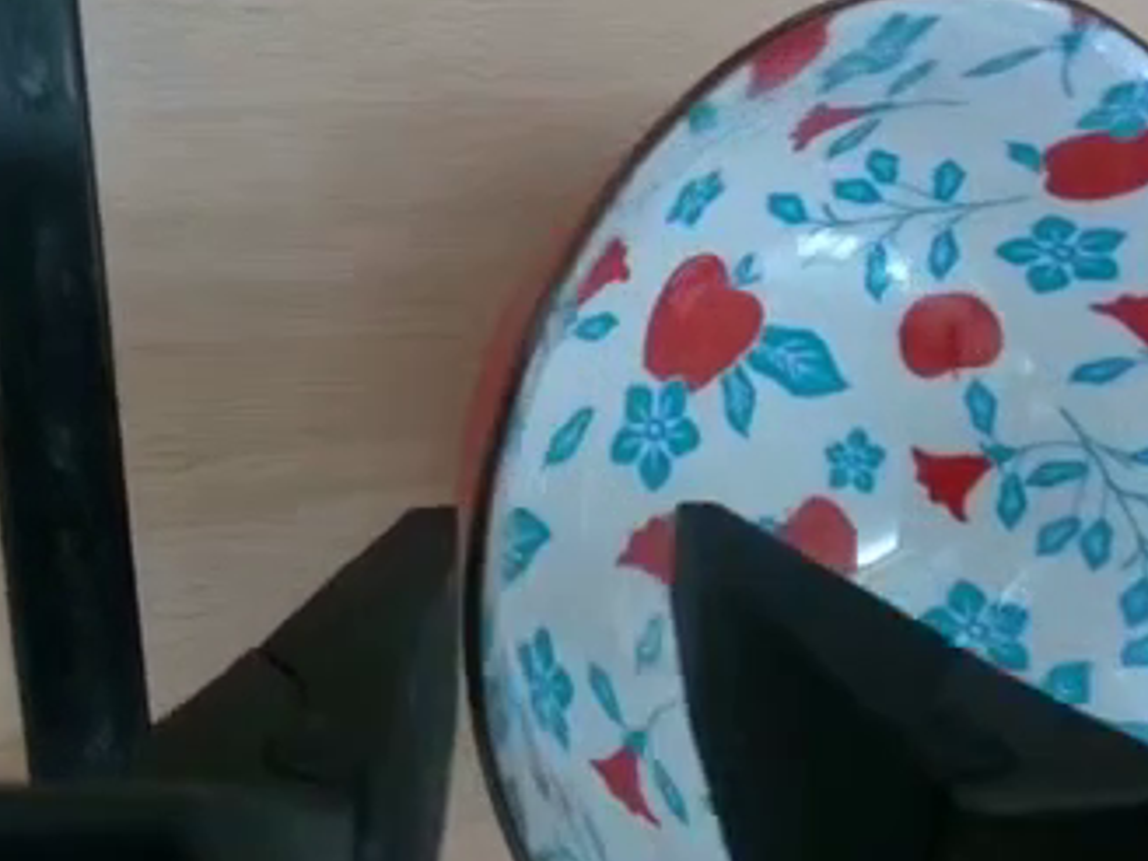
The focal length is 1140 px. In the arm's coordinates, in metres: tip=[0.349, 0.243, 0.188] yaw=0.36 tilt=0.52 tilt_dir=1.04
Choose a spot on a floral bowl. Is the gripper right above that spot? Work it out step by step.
Floral bowl: pixel (925, 439)
Where the gripper would land: (417, 500)
Error right in the image: about 0.067 m
Error up in the image: about 0.008 m
Image right, in the arm's axes = (cos(yaw), sin(yaw)) = (cos(0.36), sin(0.36)) = (0.936, 0.352)
Image up, in the arm's axes = (-sin(yaw), cos(yaw)) = (-0.352, 0.936)
Move = error right * image right + error up * image up = 0.067 * (0.936, 0.352) + 0.008 * (-0.352, 0.936) = (0.060, 0.031) m
Goal = tip + move = (0.349, 0.243) + (0.060, 0.031) = (0.409, 0.274) m
Distance to move = sqrt(0.060^2 + 0.031^2) = 0.068 m
Lined up (within 0.02 m)? 0.068 >= 0.02, so no
